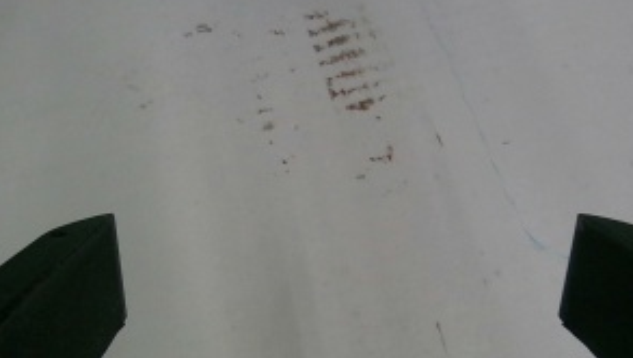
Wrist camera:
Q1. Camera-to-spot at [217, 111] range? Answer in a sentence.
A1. It's about 25.9 centimetres away.

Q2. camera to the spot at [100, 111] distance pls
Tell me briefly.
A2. Maybe 25.1 centimetres.

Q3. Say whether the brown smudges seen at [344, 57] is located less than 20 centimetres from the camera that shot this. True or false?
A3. false

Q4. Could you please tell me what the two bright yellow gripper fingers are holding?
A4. The gripper fingers are actually black or very dark rather than bright yellow, and they aren't holding anything.

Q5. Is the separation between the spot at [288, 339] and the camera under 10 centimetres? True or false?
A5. false

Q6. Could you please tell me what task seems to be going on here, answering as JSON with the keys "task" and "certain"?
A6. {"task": "unclear; the open gripper is over a marked surface with no object between its jaws, so it may be approaching or wiping it", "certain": false}

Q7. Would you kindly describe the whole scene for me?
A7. The view shows a pale, whitish-grey surface with brownish marks scattered mostly over its upper part, including a stack of short streaks near the top centre. A thin, faint bluish line runs down the right side. Two dark gripper fingers come in from the lower left and lower right edges, with nothing held between them.

